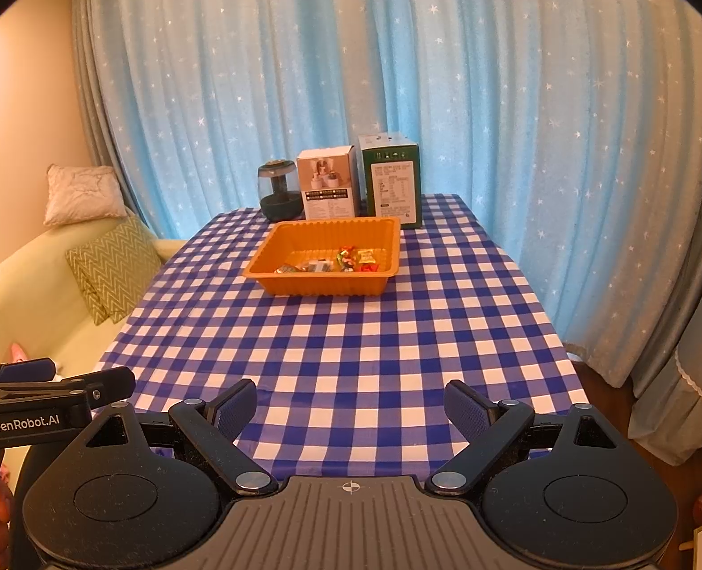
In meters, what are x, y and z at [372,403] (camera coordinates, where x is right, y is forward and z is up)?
(0.027, 0.403, -0.149)

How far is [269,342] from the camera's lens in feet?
1.710

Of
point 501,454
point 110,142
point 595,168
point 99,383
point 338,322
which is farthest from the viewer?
point 110,142

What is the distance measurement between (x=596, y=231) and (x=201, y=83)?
61.10 inches

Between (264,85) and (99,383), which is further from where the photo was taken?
(264,85)

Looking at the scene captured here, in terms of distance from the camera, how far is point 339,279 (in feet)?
1.867

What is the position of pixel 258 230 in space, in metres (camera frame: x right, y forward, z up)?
(-0.259, 0.906, 0.153)

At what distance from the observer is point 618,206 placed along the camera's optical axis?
852 mm

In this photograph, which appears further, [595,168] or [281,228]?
[595,168]

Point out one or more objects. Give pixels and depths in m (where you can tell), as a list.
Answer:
- green box (392, 180): 0.738 m
- dark glass jar (280, 192)
- white box (328, 183): 0.834 m
- orange plastic tray (327, 227): 0.724 m

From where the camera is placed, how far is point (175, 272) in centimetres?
75.7

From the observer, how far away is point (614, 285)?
40.31 inches

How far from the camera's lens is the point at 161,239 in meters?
1.506

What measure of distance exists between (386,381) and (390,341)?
0.257 feet

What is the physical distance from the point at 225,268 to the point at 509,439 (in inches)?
29.73

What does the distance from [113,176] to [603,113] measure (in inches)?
82.93

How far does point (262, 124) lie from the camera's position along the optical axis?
1089 millimetres

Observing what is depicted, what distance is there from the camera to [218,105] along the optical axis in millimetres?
1092
